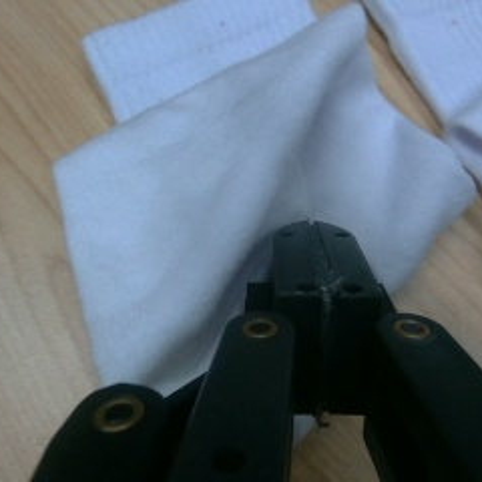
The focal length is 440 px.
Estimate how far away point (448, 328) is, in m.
0.113
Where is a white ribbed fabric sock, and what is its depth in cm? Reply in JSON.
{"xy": [268, 143], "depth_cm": 9.6}
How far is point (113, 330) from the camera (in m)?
0.095
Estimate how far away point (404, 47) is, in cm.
13.8
